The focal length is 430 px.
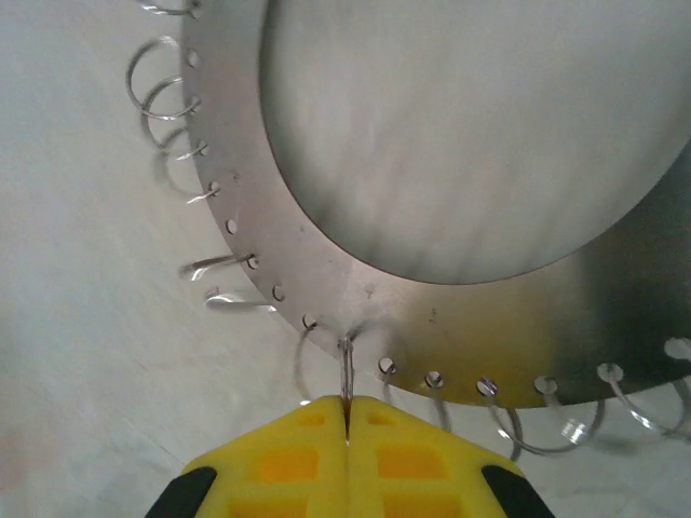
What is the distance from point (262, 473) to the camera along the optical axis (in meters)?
0.07

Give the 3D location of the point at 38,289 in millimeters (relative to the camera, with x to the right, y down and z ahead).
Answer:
(-151, 15, 211)

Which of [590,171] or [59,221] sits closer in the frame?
[590,171]

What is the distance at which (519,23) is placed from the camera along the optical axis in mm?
77

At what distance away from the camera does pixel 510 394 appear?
9.3 cm

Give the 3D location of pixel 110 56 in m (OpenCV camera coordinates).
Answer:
(-0.074, -0.065, 0.134)

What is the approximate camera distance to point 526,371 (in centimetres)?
9.0

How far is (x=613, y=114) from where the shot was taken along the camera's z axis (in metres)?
0.07

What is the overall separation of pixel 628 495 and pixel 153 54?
0.17 m

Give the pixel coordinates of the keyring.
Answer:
(347, 368)

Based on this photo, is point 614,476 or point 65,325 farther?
point 65,325

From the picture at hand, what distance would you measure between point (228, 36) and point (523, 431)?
0.12m

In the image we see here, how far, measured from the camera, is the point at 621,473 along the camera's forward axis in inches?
3.57

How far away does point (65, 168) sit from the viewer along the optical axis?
0.17 metres

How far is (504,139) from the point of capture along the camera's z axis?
8.4cm

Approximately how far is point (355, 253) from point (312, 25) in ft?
0.18

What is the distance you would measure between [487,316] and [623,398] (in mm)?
30

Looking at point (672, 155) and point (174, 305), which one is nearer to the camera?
point (672, 155)
